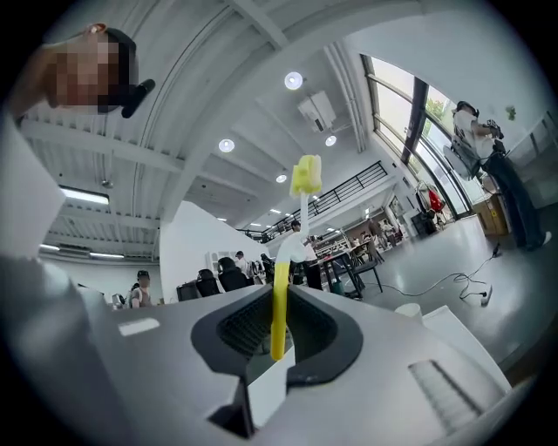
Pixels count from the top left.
Where in the image can you see the yellow handle?
Answer:
(280, 313)
is the spot at pixel (298, 147) nearer to camera compared to the spot at pixel (324, 265)
Answer:
No.
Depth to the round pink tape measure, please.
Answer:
Not visible.
Between the spot at pixel (374, 186) and the spot at pixel (211, 175), how far is it?
Answer:
About 24.1 feet.
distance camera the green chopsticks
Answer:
Not in view.
